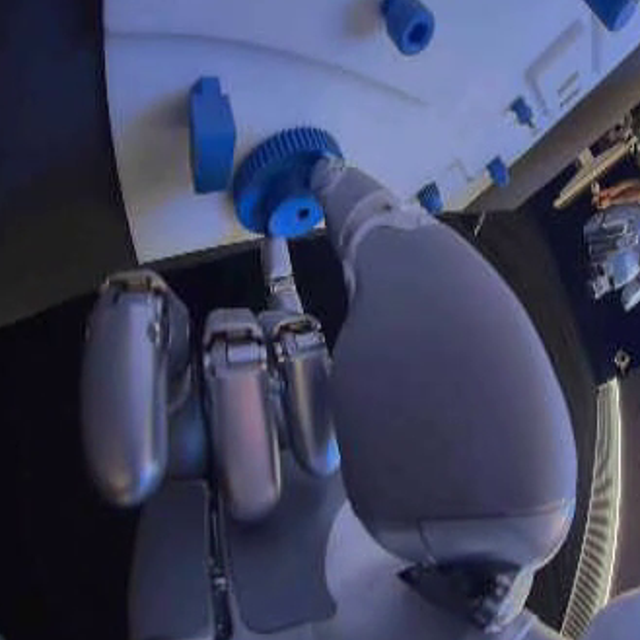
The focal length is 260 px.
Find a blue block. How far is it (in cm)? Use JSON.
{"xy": [213, 135], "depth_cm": 6.1}
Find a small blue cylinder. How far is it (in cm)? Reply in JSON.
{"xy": [405, 22], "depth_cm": 5.6}
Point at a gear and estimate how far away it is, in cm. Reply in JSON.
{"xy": [288, 179], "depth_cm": 11.9}
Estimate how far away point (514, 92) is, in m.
0.155
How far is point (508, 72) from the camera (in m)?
0.131
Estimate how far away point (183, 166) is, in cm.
9.2
